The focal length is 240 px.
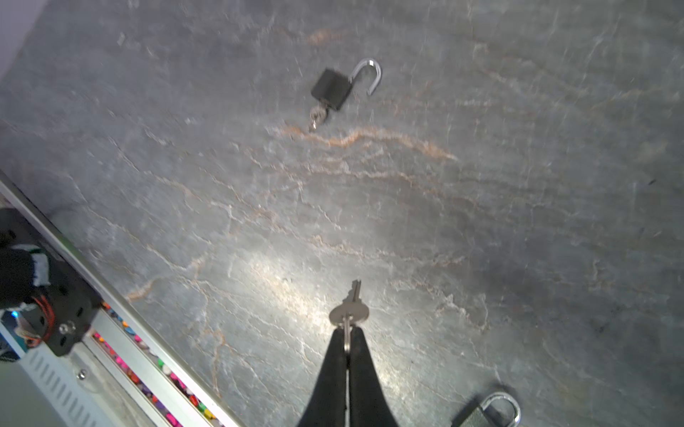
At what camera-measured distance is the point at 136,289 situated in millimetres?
265

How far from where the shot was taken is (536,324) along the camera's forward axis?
190 millimetres

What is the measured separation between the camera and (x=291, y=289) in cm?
23.1

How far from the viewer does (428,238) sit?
21.3cm

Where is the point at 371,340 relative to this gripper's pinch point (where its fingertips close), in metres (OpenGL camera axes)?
(0.024, -0.061, -0.117)

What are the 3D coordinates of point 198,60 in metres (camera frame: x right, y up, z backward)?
(-0.176, 0.161, -0.285)

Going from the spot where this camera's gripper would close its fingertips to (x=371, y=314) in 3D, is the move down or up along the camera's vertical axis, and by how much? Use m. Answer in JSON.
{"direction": "down", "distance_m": 0.040}

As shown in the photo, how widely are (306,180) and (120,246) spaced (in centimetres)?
23.3

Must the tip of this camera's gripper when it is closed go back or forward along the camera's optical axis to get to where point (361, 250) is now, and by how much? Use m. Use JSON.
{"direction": "forward", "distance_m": 0.128}

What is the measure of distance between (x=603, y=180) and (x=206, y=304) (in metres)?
0.372

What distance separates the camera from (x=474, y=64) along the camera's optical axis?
223 millimetres

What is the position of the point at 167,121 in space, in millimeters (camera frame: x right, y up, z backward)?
(-210, 92, -282)

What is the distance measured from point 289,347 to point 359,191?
15.2 centimetres

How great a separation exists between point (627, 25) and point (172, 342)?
50.3 centimetres

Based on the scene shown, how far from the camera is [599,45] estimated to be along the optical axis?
20.5 centimetres

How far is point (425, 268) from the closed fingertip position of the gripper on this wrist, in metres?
0.136

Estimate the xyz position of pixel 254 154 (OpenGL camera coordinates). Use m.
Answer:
(-0.097, 0.051, -0.255)

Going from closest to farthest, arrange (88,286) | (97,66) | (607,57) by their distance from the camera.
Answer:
1. (607,57)
2. (88,286)
3. (97,66)

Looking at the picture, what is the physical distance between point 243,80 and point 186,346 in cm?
27.2

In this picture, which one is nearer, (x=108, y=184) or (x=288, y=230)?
(x=288, y=230)

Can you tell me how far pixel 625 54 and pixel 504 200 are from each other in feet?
0.497

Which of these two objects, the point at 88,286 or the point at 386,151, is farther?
the point at 88,286

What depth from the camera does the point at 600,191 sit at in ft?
0.631

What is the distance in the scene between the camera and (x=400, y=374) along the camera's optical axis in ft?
0.671

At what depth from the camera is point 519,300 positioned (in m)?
0.194

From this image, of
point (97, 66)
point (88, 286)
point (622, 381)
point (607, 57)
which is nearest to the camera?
point (622, 381)
